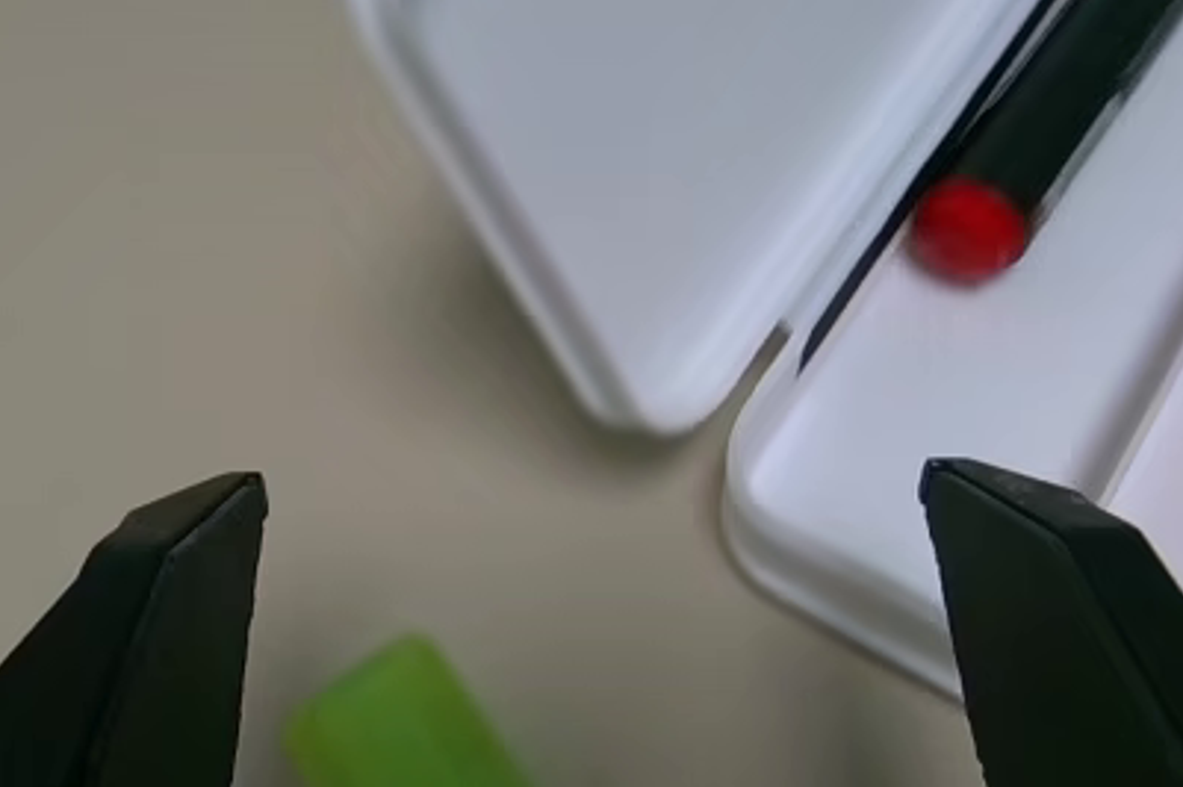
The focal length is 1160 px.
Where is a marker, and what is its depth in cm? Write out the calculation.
Location: (980, 219)
Edges: (1068, 6), (1150, 65)
Span in the image = √((1150 − 1068)² + (65 − 6)²) = 101 px
True span ≈ 1.7 cm
Distance = focal length × true span / span in the image = 1160 × 1.7 / 101 = 19.5 cm
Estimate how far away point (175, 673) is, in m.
0.096
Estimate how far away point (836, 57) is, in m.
0.180
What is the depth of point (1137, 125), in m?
0.197
